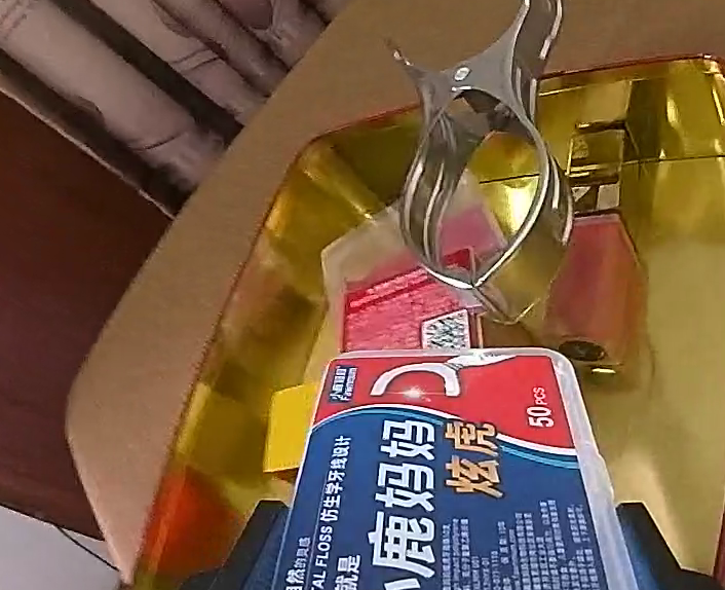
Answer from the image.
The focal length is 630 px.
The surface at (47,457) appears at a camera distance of 914 millimeters.
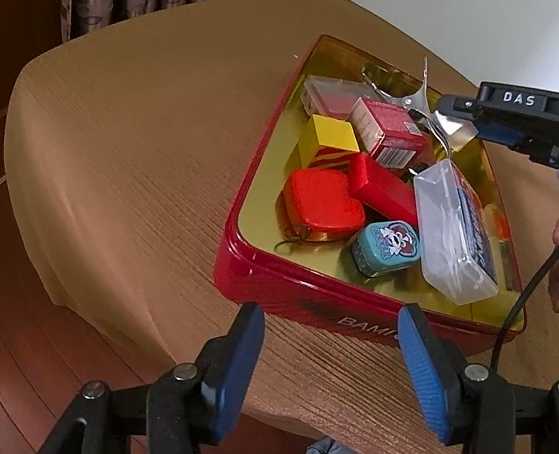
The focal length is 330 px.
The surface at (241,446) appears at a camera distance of 603 millimeters.
